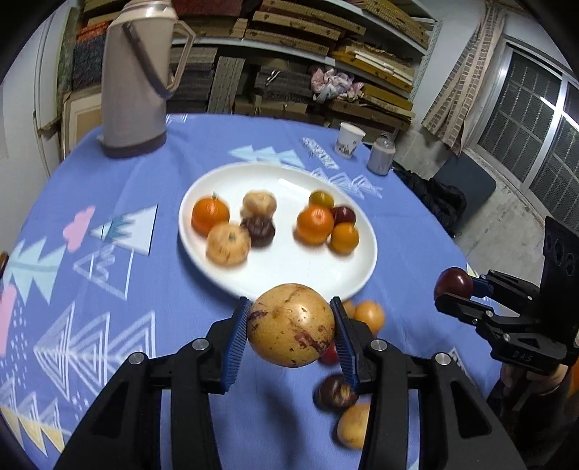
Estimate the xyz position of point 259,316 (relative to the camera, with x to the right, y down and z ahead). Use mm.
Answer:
(-14, 32, 98)

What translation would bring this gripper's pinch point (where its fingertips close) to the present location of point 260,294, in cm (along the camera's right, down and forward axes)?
(-3.0, 1.3, 8.7)

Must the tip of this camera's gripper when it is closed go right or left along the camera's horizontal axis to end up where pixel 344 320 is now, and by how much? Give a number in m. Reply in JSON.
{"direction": "right", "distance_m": 0.025}

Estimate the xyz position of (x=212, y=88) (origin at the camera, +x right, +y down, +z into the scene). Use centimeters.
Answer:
(-47.5, -96.2, 104.6)

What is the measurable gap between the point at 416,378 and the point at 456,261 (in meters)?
0.445

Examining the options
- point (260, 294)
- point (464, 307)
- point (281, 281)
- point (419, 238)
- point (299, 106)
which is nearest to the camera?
point (464, 307)

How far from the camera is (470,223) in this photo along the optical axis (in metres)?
1.103

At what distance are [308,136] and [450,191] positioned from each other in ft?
2.885

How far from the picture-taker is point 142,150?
35.3cm

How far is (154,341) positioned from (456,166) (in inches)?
66.03

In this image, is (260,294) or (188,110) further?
(188,110)

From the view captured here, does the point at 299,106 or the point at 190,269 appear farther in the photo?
the point at 299,106

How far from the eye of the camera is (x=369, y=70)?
1.081 m

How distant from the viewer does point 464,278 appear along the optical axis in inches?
5.68

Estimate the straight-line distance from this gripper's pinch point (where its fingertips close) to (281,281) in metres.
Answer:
0.112

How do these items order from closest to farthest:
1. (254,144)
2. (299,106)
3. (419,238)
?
(419,238) < (254,144) < (299,106)

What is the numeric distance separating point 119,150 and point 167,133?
0.144 meters

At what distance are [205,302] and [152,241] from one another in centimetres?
11.0

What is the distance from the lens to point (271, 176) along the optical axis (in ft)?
1.166

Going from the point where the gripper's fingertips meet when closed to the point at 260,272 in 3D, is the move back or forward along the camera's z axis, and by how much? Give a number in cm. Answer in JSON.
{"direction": "forward", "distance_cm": 11.2}

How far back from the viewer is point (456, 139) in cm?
100.2

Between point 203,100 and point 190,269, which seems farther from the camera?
point 203,100

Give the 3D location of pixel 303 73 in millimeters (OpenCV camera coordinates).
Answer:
(84, -1134, 1131)

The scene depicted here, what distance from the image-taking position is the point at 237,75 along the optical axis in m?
1.025

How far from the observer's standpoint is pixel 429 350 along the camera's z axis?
22.6cm

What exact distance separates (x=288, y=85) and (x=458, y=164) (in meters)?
1.227

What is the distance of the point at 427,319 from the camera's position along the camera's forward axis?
0.856ft
